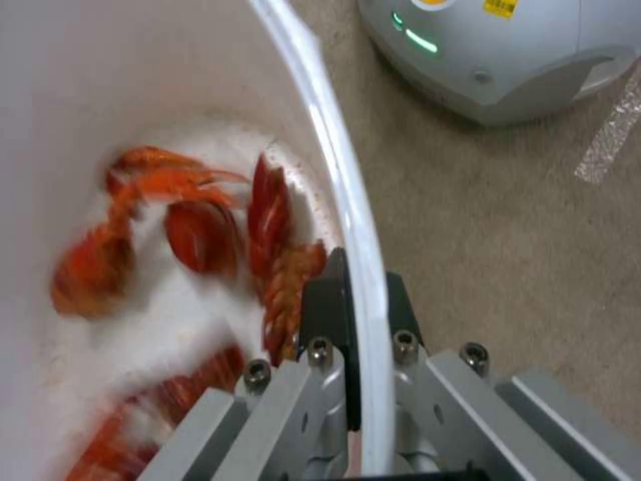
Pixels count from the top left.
- Camera distance of the point at (505, 268)?
- 625 millimeters
- depth from camera for the point at (485, 209)
- 640 millimeters
- Between the point at (509, 77) and the point at (613, 135), how far is it?
- 271 millimeters
- I want to know how far the point at (585, 339) is from the camera.
- 583 millimeters
- Who's farther from the camera here, the point at (509, 77) or the point at (591, 260)?
- the point at (591, 260)
- distance camera the point at (613, 135)
- 589 millimeters
- Say the depth of the point at (519, 21).
- 438 millimeters
